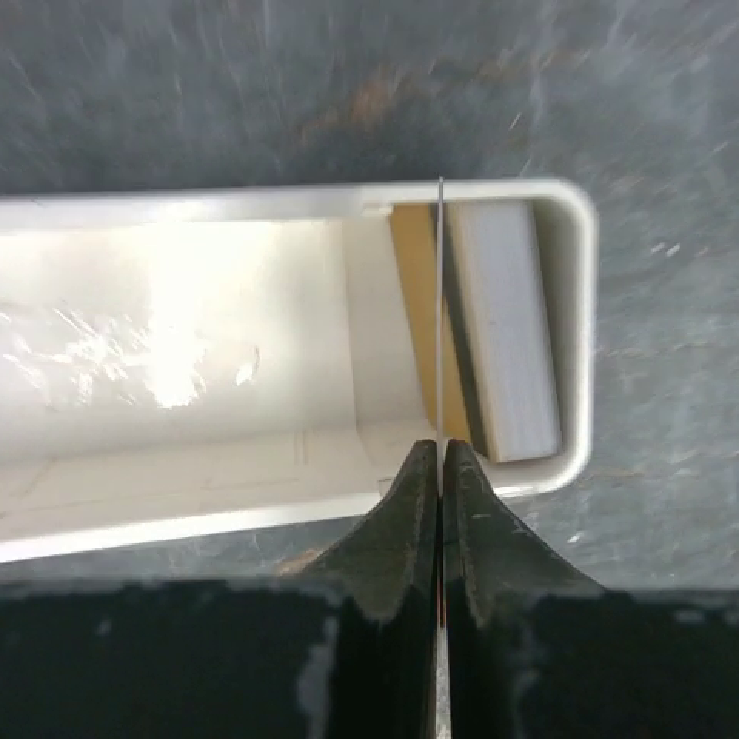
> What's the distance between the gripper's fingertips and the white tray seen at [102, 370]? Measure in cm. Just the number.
14.3
